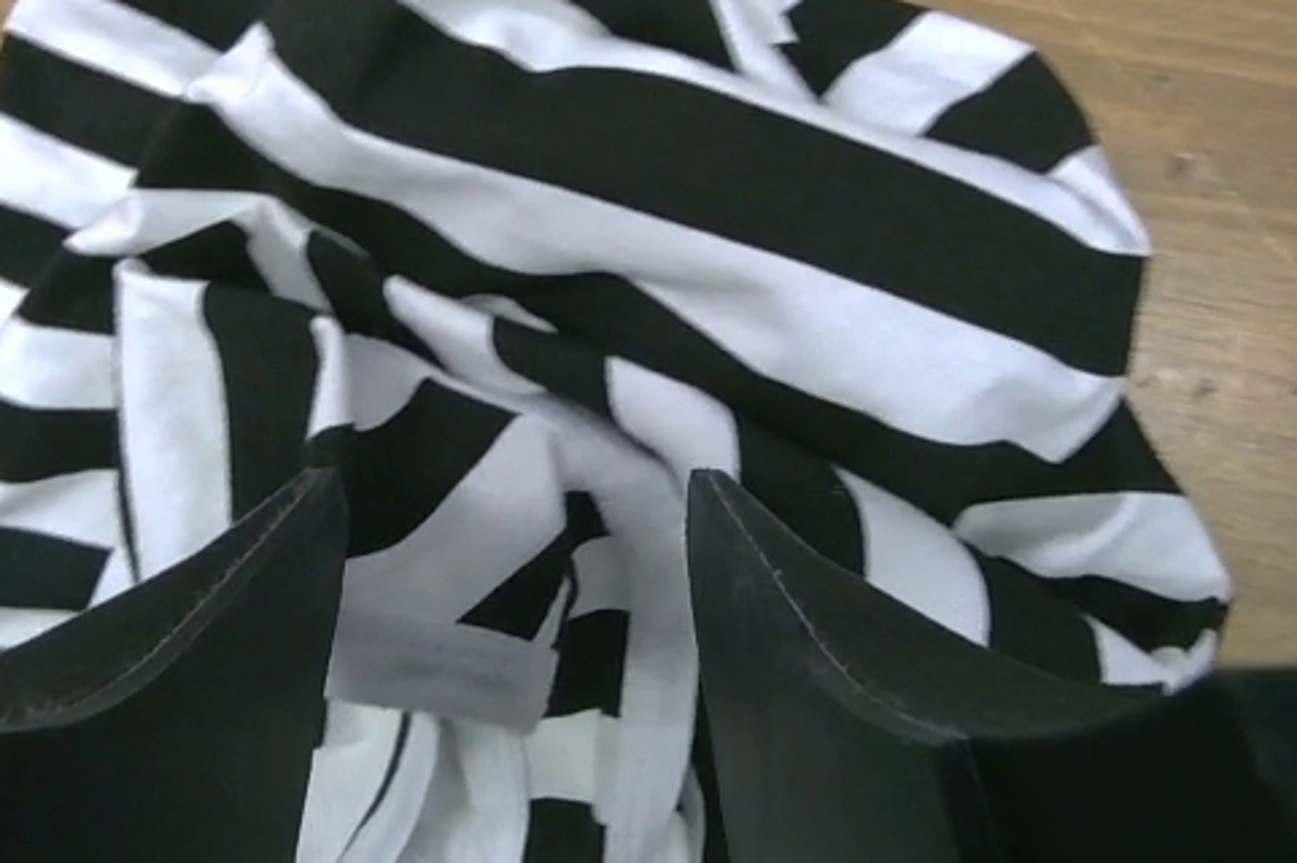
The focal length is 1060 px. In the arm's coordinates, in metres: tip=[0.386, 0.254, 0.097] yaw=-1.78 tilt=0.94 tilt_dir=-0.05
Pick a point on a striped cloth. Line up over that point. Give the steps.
Striped cloth: at (419, 155)
Where the gripper would land: (549, 483)
Offset right in the picture: about -0.017 m
Offset up in the picture: about 0.053 m
Picture right, in the arm's axes = (cos(yaw), sin(yaw)) = (cos(-1.78), sin(-1.78)) = (-0.208, -0.978)
Picture up, in the arm's axes = (-sin(yaw), cos(yaw)) = (0.978, -0.208)
Move = offset right * picture right + offset up * picture up = -0.017 * (-0.208, -0.978) + 0.053 * (0.978, -0.208) = (0.055, 0.006) m
Target = tip + move = (0.386, 0.254) + (0.055, 0.006) = (0.441, 0.260) m
Distance to move = sqrt(0.055^2 + 0.006^2) = 0.055 m
Already lined up (within 0.02 m)? 0.055 >= 0.02, so no
